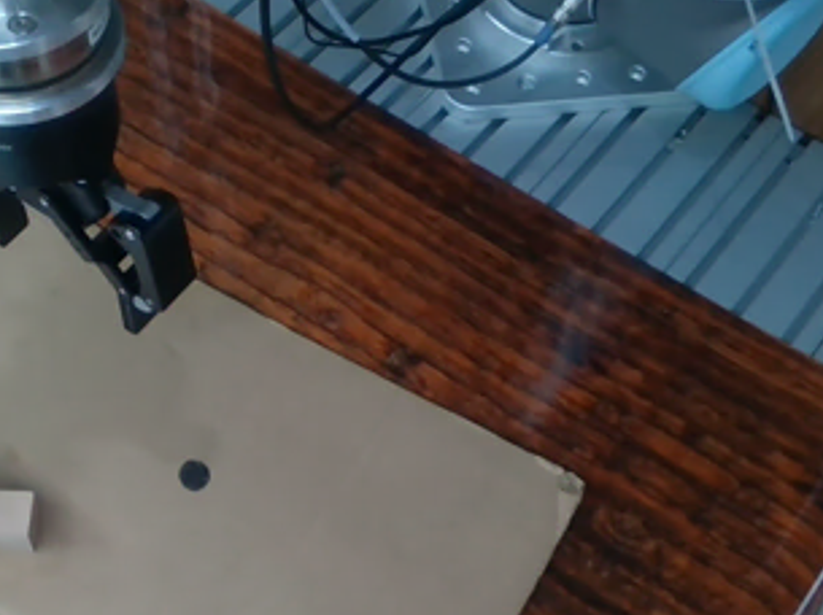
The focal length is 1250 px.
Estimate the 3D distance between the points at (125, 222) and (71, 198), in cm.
3.6
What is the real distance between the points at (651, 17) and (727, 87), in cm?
7.4
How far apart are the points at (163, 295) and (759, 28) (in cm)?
50.2
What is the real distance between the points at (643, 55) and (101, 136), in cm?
53.6
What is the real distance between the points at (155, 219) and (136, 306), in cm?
7.7
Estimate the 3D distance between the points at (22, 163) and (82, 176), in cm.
2.9
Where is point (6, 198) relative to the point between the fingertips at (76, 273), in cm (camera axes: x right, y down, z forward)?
-3.4, -3.8, -1.0
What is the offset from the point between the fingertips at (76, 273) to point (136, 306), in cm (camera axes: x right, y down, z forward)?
3.6, 1.9, -3.8
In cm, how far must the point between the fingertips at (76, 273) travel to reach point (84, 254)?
7.2
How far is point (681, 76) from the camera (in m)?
0.900
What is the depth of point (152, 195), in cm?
54.4
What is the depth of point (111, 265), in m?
0.580
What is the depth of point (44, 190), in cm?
55.8
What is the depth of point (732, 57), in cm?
85.8
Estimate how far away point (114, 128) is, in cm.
53.9
